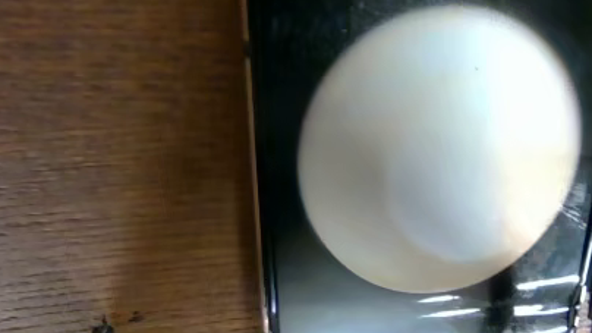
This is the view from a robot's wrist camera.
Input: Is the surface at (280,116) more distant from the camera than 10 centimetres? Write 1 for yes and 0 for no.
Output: 0
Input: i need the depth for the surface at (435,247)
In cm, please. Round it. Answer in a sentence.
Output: The depth of the surface at (435,247) is 9 centimetres.
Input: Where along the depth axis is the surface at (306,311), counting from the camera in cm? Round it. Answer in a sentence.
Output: The camera's distance to the surface at (306,311) comes out to 10 centimetres.
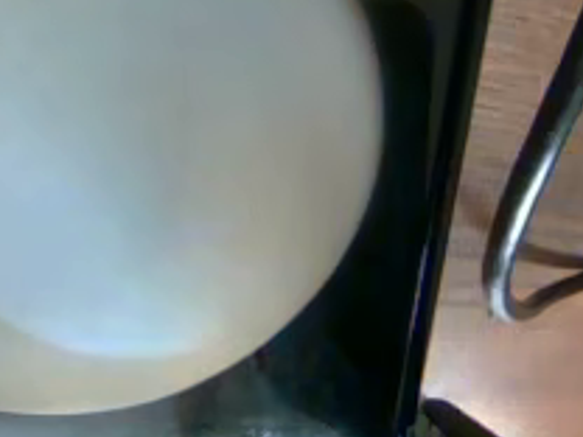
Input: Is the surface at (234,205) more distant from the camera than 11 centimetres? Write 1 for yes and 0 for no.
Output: 0
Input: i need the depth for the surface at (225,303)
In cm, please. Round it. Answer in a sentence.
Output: The depth of the surface at (225,303) is 9 centimetres.
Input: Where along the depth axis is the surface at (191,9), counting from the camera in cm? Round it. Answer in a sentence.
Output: The camera's distance to the surface at (191,9) comes out to 7 centimetres.
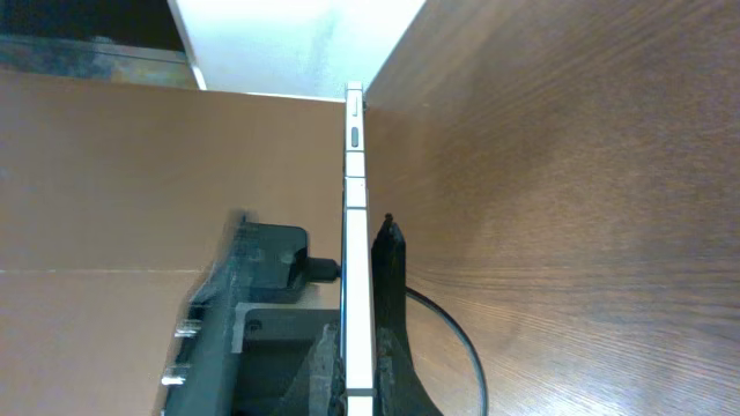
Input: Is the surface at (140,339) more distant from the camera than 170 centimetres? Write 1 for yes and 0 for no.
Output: 0
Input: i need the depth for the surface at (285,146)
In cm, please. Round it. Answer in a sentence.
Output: The depth of the surface at (285,146) is 90 centimetres.
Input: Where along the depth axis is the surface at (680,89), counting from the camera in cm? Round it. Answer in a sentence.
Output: The camera's distance to the surface at (680,89) comes out to 21 centimetres.
